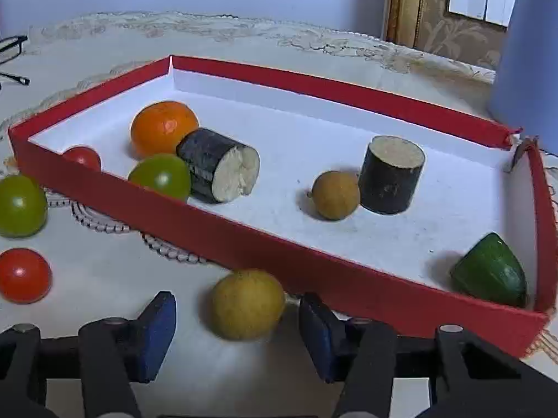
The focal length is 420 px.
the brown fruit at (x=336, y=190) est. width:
2.6 cm
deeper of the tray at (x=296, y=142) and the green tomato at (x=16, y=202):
the tray
